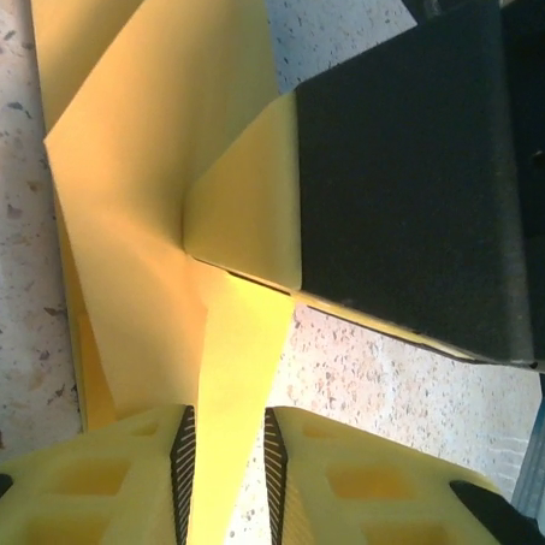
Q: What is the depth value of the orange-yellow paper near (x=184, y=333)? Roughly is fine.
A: 120 mm.
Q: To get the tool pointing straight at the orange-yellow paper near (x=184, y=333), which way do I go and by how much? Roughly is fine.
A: 12 mm to the left, then 1 mm up.
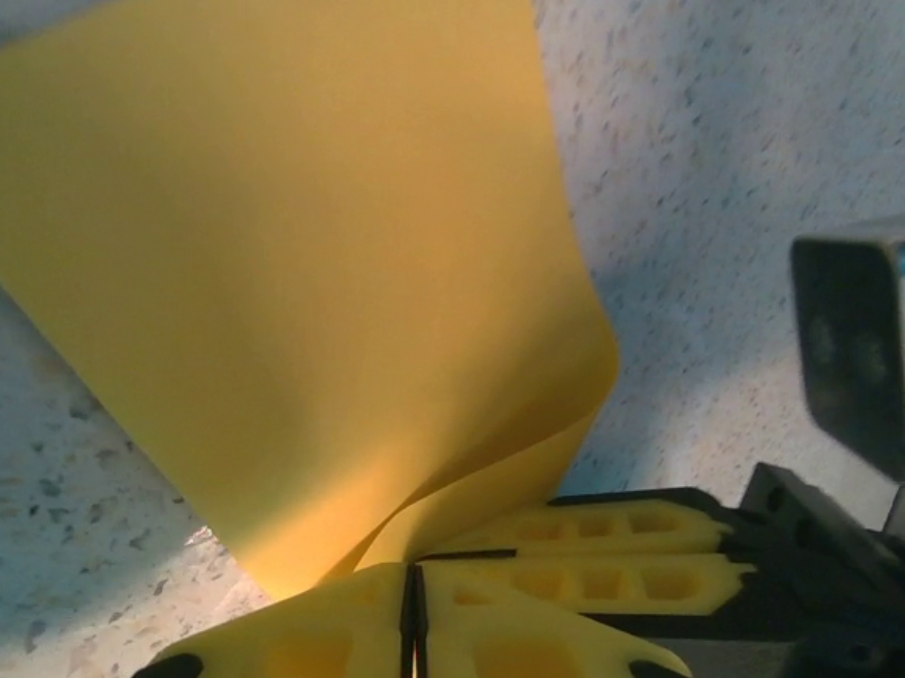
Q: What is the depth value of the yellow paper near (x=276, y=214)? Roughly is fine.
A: 89 mm.
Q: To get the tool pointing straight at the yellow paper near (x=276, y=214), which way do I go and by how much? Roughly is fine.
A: 21 mm to the left, then 53 mm up.
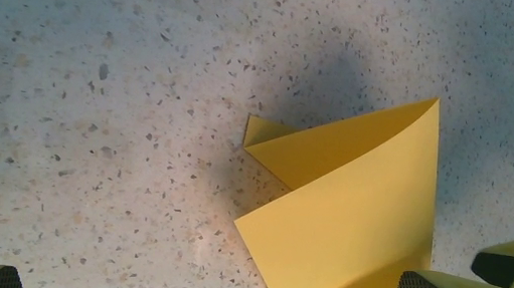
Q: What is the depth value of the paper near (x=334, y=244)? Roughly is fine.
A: 178 mm.
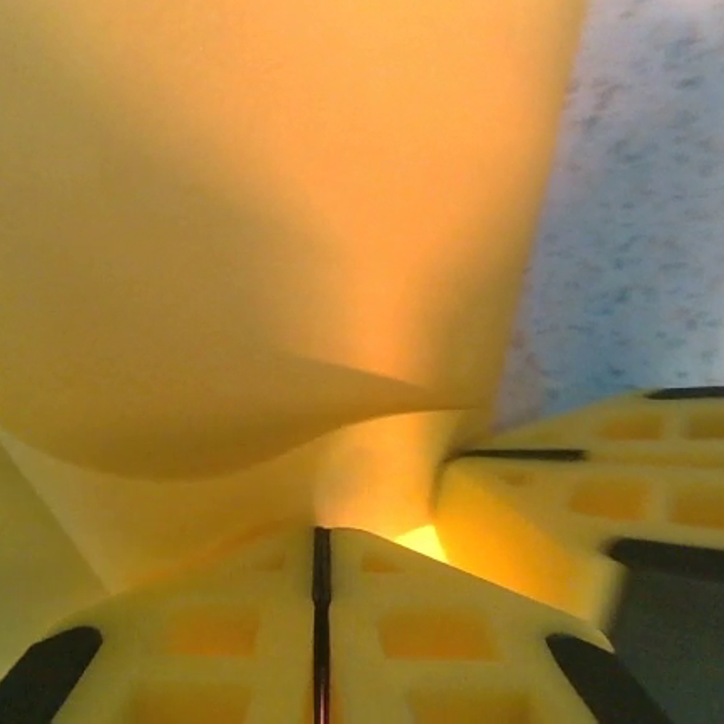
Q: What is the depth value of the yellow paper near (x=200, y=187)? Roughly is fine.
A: 79 mm.
